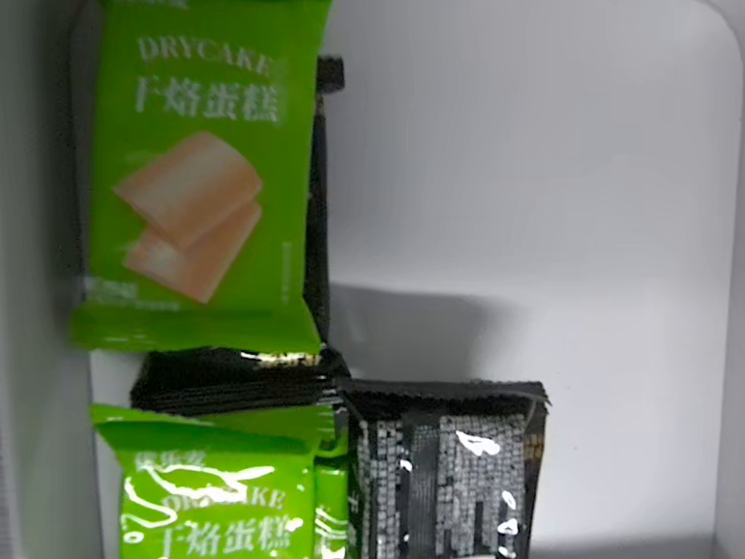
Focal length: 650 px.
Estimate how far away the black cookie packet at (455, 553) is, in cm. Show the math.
True size: about 4.3 cm
Edge pixels: (353, 551), (528, 555)
Apparent size = sqrt((528 - 353)^2 + (555 - 551)^2) = 175 px
Depth = focal length * true size / apparent size = 650 * 4.3 / 175 = 16.0 cm
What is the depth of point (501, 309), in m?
0.183
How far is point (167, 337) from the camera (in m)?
0.136
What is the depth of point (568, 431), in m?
0.193
